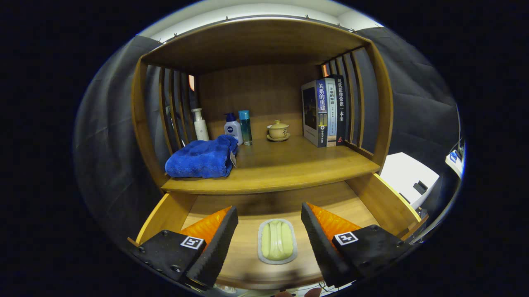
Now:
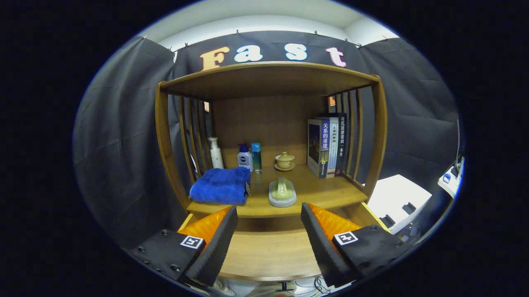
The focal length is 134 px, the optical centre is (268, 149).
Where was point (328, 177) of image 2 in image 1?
[329, 145]
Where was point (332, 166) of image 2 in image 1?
[332, 132]
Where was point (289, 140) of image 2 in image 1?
[282, 109]
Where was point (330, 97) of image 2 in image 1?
[324, 65]
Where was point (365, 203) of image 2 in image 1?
[377, 174]
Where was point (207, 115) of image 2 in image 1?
[192, 91]
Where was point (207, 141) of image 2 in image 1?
[191, 113]
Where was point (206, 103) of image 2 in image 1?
[190, 77]
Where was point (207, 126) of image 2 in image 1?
[191, 100]
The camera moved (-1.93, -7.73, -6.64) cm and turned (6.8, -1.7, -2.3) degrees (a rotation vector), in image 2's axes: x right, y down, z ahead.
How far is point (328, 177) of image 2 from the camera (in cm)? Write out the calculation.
Match in image 1: (329, 145)
Lens distortion: too large to triangulate
Depth ≈ 46.0 cm
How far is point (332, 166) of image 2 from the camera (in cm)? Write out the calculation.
Match in image 1: (332, 132)
Lens distortion: too large to triangulate
Depth ≈ 44.8 cm
